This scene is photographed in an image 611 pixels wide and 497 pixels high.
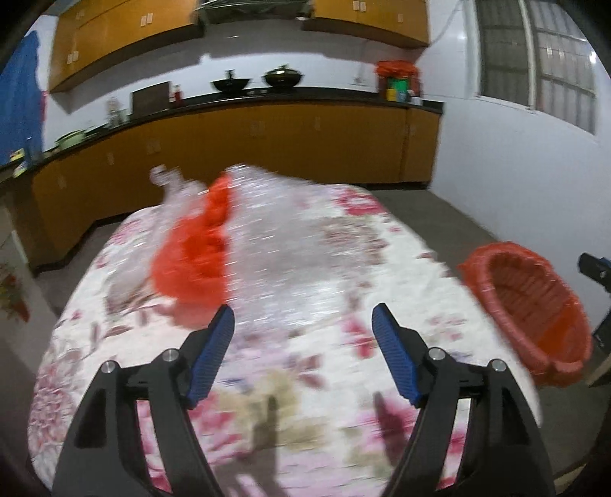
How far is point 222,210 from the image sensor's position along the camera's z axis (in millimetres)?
301

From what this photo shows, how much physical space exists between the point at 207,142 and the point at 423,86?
199.2 centimetres

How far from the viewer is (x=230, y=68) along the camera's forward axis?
4.887 ft

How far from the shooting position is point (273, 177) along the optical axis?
248mm

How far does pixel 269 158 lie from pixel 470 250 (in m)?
1.453

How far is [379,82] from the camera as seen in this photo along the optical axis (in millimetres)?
1725

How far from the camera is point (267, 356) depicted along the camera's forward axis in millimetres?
185

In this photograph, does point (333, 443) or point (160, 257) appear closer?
point (333, 443)

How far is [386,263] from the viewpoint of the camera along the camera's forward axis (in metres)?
0.287

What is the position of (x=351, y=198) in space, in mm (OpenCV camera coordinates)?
(95, -101, 456)

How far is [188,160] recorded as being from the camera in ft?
4.591

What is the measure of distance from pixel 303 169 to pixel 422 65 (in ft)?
5.434

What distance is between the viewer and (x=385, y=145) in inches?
64.68

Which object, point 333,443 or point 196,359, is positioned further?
point 333,443

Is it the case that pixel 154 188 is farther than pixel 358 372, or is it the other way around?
pixel 154 188

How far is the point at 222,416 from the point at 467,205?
2.003 metres

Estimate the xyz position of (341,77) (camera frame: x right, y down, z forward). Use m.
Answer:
(0.347, -1.588, 1.728)
